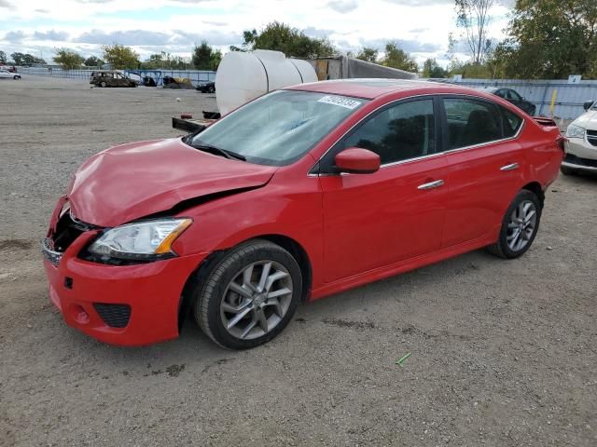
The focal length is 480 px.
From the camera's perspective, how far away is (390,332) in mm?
3348

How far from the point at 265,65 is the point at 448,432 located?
10368 mm

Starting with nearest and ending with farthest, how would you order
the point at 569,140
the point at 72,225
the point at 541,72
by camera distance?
the point at 72,225 → the point at 569,140 → the point at 541,72

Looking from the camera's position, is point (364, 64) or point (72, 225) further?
point (364, 64)

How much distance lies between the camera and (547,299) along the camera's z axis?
3.96 m

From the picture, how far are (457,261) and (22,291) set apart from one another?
12.5ft

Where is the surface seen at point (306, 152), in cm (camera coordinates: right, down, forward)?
(5, -47, 317)

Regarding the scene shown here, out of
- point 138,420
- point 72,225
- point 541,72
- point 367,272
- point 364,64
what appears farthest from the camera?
point 541,72

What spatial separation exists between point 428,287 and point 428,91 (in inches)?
63.9

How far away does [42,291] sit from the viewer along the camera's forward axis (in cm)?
364

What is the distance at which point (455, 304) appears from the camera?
3.81m

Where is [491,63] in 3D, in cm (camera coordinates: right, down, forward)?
(1164, -967, 2894)

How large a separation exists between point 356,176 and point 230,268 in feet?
3.60

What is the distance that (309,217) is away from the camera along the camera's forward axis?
3057mm

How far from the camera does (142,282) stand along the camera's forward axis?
8.36 feet

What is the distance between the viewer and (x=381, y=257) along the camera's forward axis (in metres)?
3.54

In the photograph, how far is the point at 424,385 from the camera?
2.81 metres

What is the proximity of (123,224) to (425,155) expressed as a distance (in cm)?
228

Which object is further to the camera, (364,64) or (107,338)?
(364,64)

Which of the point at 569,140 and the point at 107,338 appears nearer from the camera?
the point at 107,338

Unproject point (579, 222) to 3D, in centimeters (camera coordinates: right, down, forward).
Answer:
(360, -2, 612)

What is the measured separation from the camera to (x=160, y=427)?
7.88 feet

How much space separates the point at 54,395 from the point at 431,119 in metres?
3.17
